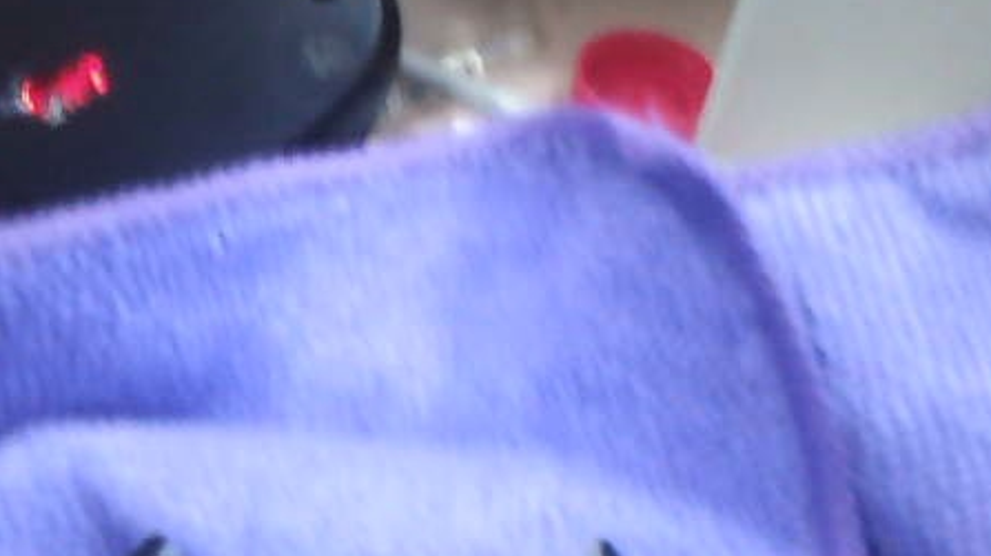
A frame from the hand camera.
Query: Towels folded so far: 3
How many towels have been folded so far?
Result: So far, 3 towels have been folded.
Query: What's the distance between the gripper's fingertips and the rag at pixel (x=415, y=373)? Give it in centimeters. Number only.
Result: 3.5
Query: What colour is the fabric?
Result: The fabric is a bluish purple.
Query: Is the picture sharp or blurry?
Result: The picture is quite blurry, with soft edges throughout.
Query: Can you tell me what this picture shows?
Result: A soft purple cloth fills most of the view, with a dark rounded object, a red cylindrical item and a pale greyish surface behind it.
